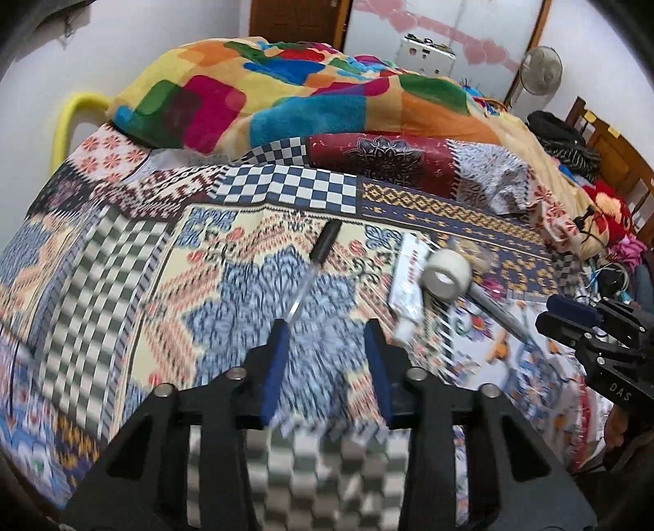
Q1. Say whether the spot at pixel (424, 125) sits closer to the lens than the spot at pixel (405, 335) does. Yes or no?
A1. No.

Q2. Please identify which of the spot at pixel (365, 175) and the spot at pixel (330, 408) is nearest the camera.
A2. spot at pixel (330, 408)

Q3. Give me the depth of the spot at pixel (314, 217). Give it in centimeters. Number only.
A3. 22.3

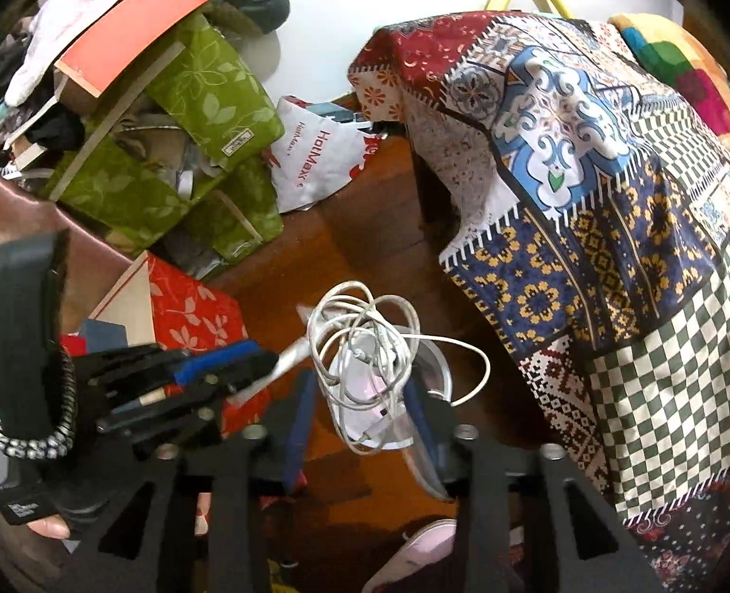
Q4. Say whether the spot at pixel (421, 425) sits closer to the lens than the spot at pixel (529, 148) does. Yes or no?
A4. Yes.

Q5. Please identify which of the spot at pixel (276, 95) and the spot at pixel (379, 471) is nearest the camera.
A5. spot at pixel (379, 471)

Q6. Give me the depth of the spot at pixel (494, 164). Give it in centimeters. Number only.
A6. 21.0

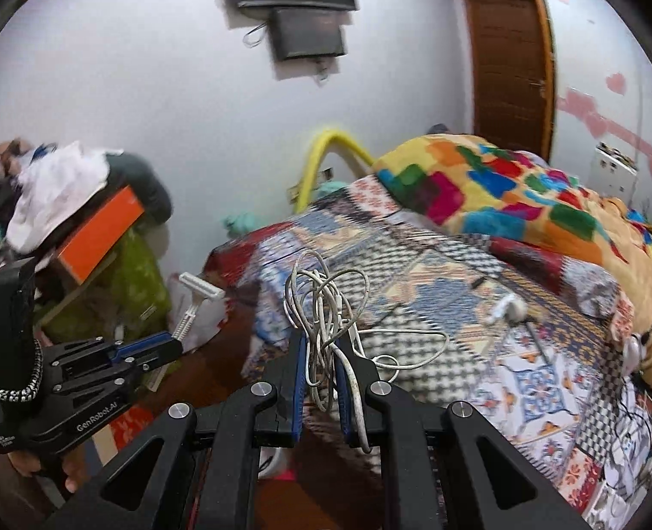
Q7. Say whether the spot at pixel (349, 257) sits closer to the lens than the spot at pixel (204, 296) does. Yes or no?
A7. No.

Q8. Please identify which of the spot at pixel (456, 397) and the spot at pixel (473, 226) is nearest the camera.
A8. spot at pixel (456, 397)

Q9. Give me the depth of the spot at pixel (461, 328). Give it in centimeters. Number only.
A9. 38.9

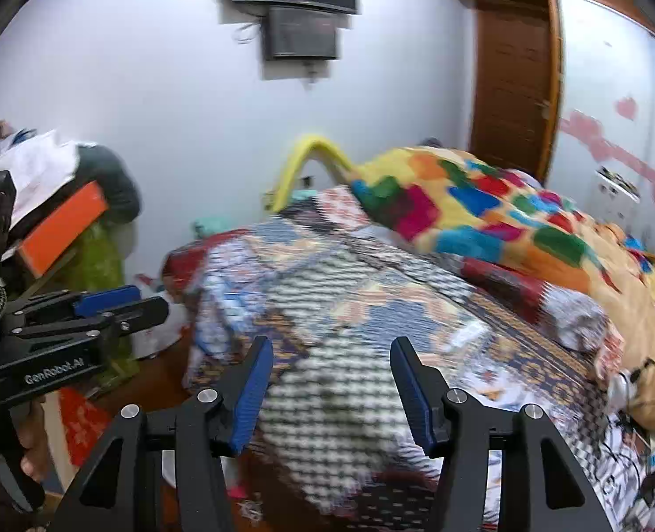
Q10. Say whether the spot at pixel (233, 215) sits closer to the lens than the spot at pixel (411, 382) does. Yes or no?
A10. No.

Q11. Please identify which of the spot at pixel (208, 131) and the spot at pixel (380, 332) is nearest the camera.
A11. spot at pixel (380, 332)

Q12. Give me the depth of the spot at pixel (329, 469). Give it in centimeters. Number only.
A12. 30.4

